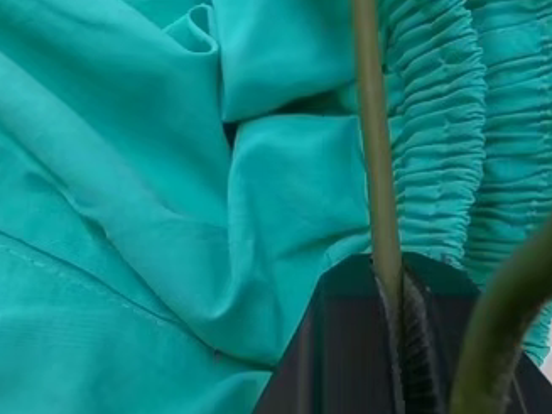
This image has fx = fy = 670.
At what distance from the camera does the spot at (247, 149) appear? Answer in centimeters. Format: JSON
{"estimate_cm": 11.7}
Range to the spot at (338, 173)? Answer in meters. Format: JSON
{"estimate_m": 0.117}
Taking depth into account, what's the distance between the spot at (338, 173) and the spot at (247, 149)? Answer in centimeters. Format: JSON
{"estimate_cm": 1.6}
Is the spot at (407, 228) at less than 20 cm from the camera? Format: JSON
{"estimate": true}
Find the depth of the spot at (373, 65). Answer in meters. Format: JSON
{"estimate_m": 0.094}
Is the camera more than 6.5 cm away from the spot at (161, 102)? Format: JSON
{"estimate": true}
